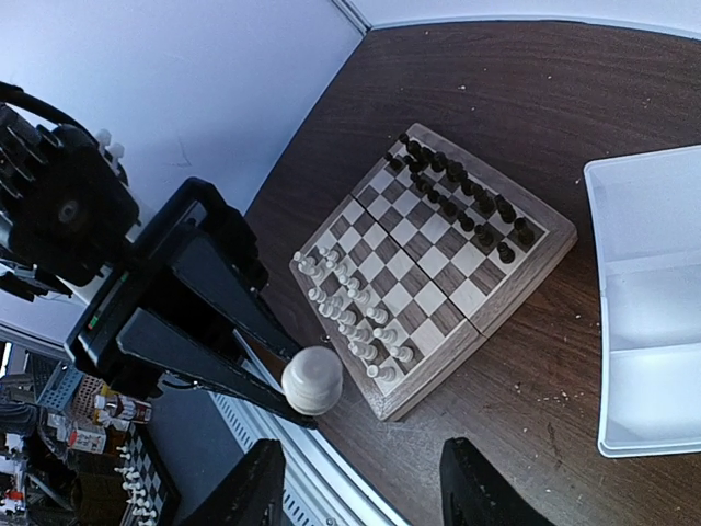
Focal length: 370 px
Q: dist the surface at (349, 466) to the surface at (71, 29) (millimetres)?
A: About 831 mm.
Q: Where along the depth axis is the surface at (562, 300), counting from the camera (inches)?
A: Somewhere near 12.9 in.
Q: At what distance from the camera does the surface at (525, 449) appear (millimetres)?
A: 293 mm.
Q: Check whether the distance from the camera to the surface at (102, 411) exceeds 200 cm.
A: nope
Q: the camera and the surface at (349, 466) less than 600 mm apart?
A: yep
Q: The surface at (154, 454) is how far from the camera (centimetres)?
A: I'd estimate 63.5 cm.
